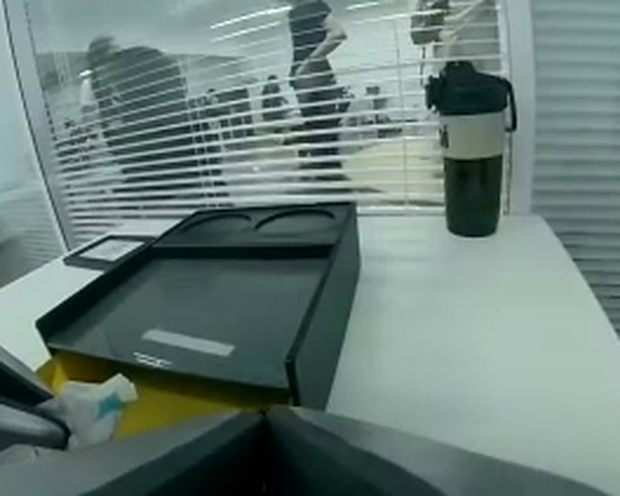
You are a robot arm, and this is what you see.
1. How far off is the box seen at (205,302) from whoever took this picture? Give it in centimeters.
25.4 cm from the camera.
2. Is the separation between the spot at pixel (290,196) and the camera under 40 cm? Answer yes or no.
No.
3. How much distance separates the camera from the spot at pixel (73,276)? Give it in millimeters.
It's roughly 483 mm from the lens.
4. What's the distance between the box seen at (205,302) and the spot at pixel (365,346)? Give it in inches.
Around 5.2 in.
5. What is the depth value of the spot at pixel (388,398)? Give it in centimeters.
Somewhere near 23.1 cm.
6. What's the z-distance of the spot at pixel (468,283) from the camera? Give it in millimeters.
Somewhere near 346 mm.
